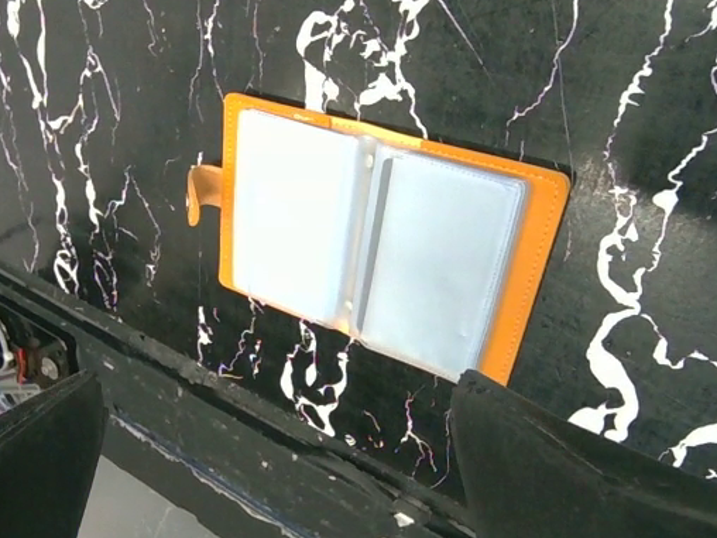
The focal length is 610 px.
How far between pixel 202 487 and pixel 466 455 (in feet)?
1.12

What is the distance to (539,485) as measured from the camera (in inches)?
3.89

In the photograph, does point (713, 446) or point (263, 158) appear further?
point (263, 158)

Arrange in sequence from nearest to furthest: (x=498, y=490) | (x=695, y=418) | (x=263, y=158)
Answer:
1. (x=498, y=490)
2. (x=695, y=418)
3. (x=263, y=158)

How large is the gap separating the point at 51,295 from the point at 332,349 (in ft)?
0.84

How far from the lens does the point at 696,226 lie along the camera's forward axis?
219mm

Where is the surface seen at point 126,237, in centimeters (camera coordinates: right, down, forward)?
(-14.7, -2.0, 37.2)

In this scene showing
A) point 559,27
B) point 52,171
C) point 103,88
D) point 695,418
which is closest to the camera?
point 559,27

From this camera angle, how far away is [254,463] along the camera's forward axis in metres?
0.40

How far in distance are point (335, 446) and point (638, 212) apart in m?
0.20

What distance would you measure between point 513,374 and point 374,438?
0.298 feet

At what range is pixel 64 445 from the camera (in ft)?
0.36

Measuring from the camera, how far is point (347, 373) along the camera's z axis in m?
0.32

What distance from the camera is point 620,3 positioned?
8.16 inches

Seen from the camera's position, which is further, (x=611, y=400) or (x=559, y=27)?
(x=611, y=400)

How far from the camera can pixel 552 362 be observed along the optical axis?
0.858ft

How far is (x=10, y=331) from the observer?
0.48m

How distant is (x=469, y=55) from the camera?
0.769 ft

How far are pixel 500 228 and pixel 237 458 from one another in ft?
0.84

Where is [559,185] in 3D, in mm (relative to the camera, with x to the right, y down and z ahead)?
(70, -29, 230)

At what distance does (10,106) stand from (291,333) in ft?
0.81

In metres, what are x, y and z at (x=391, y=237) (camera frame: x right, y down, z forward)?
(0.013, -0.013, 0.264)

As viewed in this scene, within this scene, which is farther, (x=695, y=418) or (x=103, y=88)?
(x=103, y=88)
